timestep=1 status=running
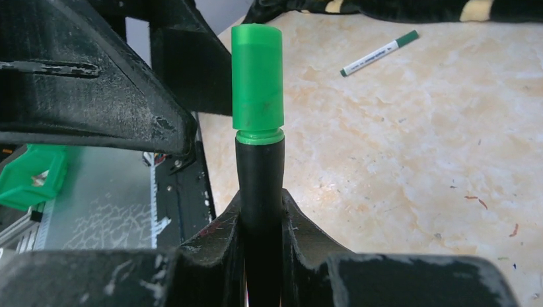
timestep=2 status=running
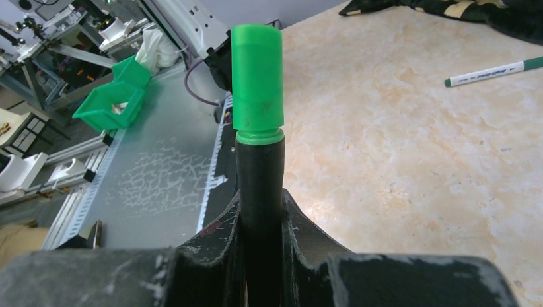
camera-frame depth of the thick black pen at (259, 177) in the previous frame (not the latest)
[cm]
9.4
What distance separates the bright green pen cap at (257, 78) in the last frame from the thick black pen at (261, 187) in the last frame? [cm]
3.4
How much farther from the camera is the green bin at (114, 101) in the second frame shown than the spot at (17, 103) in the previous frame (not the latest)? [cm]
79.0
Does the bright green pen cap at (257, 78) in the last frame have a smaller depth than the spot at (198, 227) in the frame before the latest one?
Yes
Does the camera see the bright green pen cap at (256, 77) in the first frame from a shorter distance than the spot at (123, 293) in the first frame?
No
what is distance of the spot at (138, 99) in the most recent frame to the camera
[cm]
82.1
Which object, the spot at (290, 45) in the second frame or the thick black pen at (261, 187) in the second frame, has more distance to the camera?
spot at (290, 45) in the second frame
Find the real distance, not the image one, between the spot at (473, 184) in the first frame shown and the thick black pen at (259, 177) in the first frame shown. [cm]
30.7
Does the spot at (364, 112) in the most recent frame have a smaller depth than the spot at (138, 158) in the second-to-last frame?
Yes
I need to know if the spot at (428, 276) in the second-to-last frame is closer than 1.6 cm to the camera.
No
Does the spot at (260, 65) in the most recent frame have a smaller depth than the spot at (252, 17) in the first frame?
Yes
